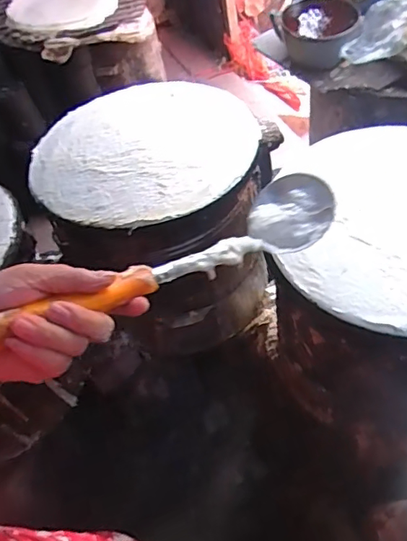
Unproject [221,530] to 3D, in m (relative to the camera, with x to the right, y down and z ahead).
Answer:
(0.051, 0.653, 1.274)

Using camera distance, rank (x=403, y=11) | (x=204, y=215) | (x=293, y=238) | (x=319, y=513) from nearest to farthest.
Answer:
(x=293, y=238) < (x=204, y=215) < (x=403, y=11) < (x=319, y=513)

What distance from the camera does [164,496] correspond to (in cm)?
131.5

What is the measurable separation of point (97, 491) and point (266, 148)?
94.9 cm

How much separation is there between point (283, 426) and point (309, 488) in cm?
16.0

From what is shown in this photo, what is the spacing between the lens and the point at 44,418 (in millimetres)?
979

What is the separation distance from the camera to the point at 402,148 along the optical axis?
0.74m

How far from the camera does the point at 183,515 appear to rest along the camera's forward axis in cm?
129.5

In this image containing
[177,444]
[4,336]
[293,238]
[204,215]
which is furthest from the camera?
[177,444]

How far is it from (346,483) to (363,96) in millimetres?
905

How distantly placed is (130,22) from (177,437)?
1.33 meters

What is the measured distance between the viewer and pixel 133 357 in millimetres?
1140

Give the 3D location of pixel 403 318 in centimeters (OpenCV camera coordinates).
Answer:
(23.7, 5.6, 56.8)

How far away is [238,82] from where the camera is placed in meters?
2.52

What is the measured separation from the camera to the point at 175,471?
1.33 m

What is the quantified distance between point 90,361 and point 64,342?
737mm

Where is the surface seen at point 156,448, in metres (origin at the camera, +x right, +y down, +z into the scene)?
(-0.116, 0.463, 1.336)

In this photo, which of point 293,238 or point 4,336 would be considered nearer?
point 4,336

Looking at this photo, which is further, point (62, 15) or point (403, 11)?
point (62, 15)

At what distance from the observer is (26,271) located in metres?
0.37

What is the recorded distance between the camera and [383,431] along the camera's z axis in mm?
837

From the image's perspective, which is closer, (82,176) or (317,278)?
(317,278)

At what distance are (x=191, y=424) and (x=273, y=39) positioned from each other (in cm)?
96.3
